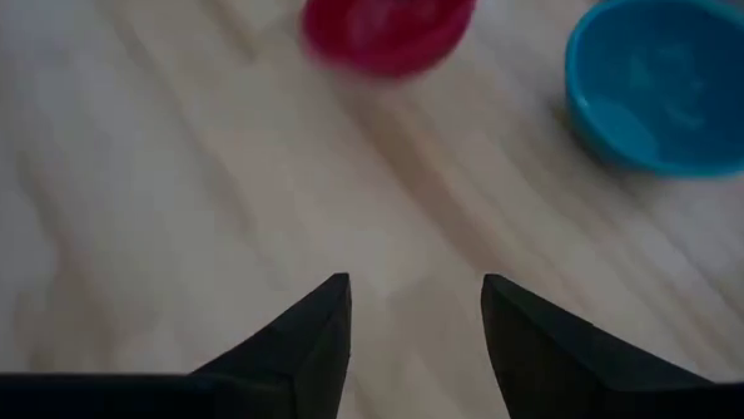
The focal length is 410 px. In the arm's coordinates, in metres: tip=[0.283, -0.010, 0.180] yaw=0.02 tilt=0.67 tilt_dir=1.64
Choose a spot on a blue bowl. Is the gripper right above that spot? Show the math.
Blue bowl: pixel (670, 59)
Spot straight below the gripper: (400, 323)
Offset right in the picture ≈ 0.221 m
Offset up in the picture ≈ 0.206 m
Picture right, in the arm's axes = (cos(yaw), sin(yaw)) = (cos(0.02), sin(0.02)) = (1.000, 0.020)
Picture up, in the arm's axes = (-sin(yaw), cos(yaw)) = (-0.020, 1.000)
Move = offset right × picture right + offset up × picture up = 0.221 × (1.000, 0.020) + 0.206 × (-0.020, 1.000) = (0.217, 0.210) m
New position = tip + move = (0.283, -0.010) + (0.217, 0.210) = (0.500, 0.200) m
Distance to move = √(0.217² + 0.210²) = 0.302 m
Lined up (within 0.02 m)? 0.302 ≥ 0.02, so no
